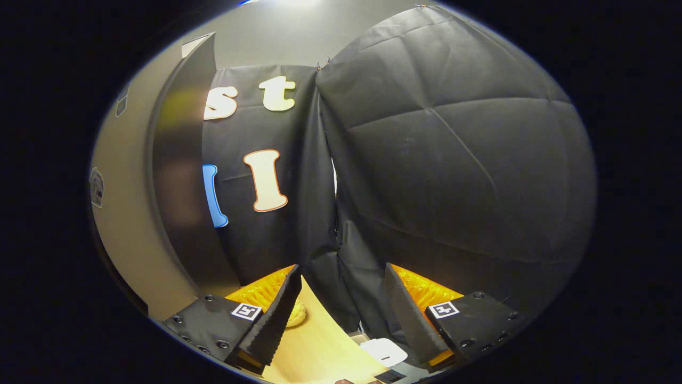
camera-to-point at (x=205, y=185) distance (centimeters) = 49.1
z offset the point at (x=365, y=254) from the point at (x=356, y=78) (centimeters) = 26.7
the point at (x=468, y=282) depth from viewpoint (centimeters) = 28.9
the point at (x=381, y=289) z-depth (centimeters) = 68.6
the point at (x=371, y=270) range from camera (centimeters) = 72.1
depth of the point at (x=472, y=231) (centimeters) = 28.0
